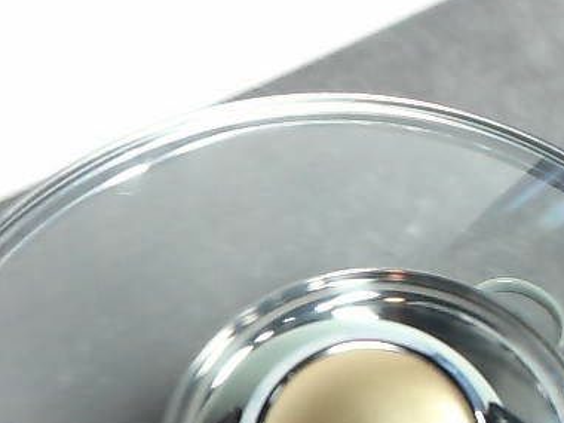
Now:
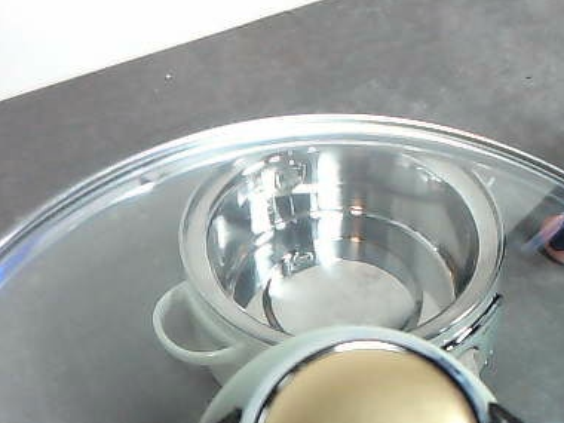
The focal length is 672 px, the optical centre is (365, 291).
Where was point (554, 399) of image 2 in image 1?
out of view
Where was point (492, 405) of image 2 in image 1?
on the gripper
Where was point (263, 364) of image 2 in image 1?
moved
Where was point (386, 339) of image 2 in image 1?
moved
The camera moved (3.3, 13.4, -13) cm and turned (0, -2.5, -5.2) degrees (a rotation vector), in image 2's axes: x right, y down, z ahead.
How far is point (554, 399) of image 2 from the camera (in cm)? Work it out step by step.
Same point in image 1: out of view, so can't triangulate
Depth ≈ 55.2 cm
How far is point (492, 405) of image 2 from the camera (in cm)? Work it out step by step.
Same point in image 1: it moves with the camera, so can't triangulate
Depth ≈ 12.6 cm
